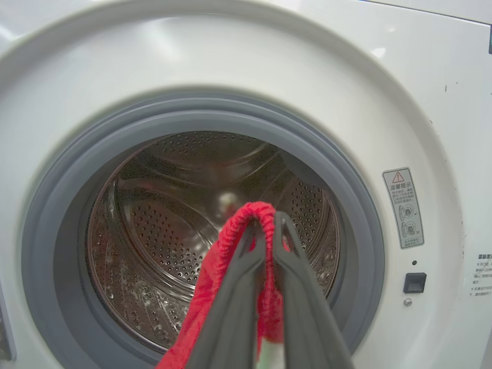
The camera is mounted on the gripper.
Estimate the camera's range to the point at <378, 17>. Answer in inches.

6.1 inches

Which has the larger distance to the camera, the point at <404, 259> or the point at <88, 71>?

the point at <404, 259>

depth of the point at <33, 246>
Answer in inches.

7.8 inches

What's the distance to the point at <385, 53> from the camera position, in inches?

6.3 inches

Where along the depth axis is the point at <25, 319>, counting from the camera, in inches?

8.3 inches

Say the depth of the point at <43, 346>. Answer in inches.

8.5 inches

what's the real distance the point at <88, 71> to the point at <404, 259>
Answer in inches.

11.2 inches

